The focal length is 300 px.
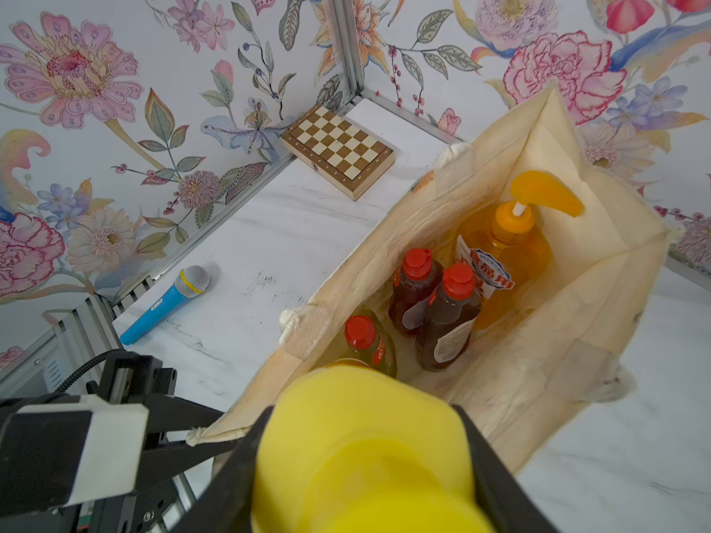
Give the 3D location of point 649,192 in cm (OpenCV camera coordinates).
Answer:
(44.1, -10.3, 43.4)

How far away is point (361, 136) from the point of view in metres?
0.619

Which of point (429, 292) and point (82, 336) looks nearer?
point (429, 292)

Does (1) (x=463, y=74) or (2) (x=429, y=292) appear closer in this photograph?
(2) (x=429, y=292)

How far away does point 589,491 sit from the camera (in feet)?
1.194

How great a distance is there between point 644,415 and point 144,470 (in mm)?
538

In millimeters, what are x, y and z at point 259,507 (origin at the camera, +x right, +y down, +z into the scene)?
(-22, 51, 70)

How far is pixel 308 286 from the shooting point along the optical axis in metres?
0.540

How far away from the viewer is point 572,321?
22.4 cm

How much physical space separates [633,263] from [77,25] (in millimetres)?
651

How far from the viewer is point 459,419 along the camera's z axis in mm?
82

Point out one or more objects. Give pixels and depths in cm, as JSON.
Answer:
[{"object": "olive-green bottle", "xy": [366, 339], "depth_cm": 28.5}, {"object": "pump bottle", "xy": [516, 249], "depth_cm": 29.1}, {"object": "microphone", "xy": [165, 304], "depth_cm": 53.4}]

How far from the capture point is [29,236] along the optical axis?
0.489m

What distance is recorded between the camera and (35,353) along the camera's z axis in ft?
1.909

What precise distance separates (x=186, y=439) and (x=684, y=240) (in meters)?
0.673

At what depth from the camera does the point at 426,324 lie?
34.0cm

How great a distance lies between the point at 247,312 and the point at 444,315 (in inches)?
14.41

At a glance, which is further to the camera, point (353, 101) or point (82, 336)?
point (353, 101)
